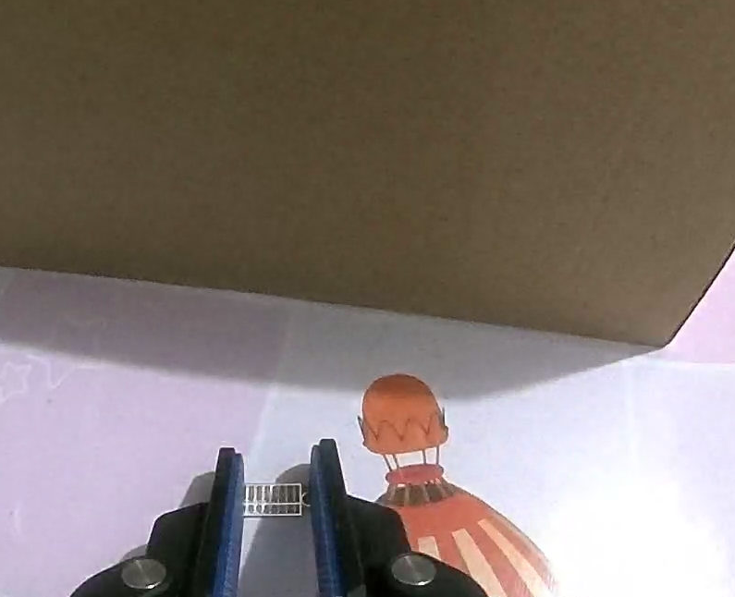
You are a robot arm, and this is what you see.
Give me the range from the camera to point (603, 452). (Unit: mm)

That's 133mm.

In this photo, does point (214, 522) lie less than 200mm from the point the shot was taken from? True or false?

True.

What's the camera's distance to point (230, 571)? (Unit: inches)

About 3in.

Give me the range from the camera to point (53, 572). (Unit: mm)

105mm from the camera.

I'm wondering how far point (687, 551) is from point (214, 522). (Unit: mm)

113mm

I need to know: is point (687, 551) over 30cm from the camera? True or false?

False.

